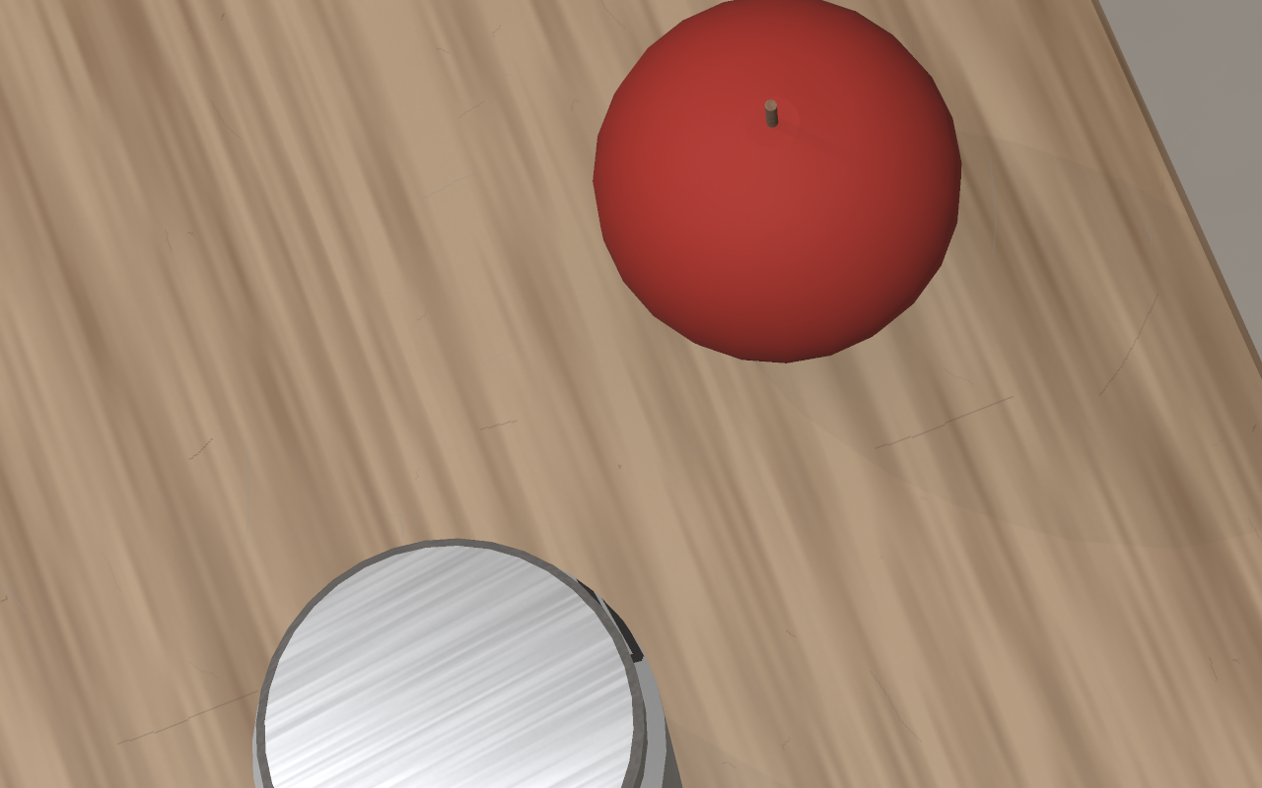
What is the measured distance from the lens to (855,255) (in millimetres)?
946

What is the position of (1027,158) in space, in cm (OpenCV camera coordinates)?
(8.9, -5.3, 101.5)

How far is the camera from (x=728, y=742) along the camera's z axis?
38.62 inches

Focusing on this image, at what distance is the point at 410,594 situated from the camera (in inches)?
34.40

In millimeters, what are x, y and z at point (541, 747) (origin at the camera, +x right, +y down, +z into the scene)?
(-17, 68, 864)

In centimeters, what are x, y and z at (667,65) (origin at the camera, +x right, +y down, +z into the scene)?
(0.8, -7.0, 95.7)

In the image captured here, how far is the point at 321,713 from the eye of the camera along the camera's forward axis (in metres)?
0.868

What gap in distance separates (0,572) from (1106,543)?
245mm

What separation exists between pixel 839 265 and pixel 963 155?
3.20 inches

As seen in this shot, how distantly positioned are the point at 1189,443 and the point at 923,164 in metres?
0.095

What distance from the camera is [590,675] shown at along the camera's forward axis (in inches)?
34.14

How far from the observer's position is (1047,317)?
1004 mm

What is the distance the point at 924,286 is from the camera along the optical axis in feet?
3.188

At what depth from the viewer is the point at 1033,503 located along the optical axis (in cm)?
99.2

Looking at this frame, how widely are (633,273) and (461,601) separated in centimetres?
11.8

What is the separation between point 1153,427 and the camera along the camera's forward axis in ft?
3.265

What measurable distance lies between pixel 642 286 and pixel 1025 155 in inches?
4.11

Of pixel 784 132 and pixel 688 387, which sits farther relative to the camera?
pixel 688 387

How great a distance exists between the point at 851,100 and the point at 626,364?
0.095m
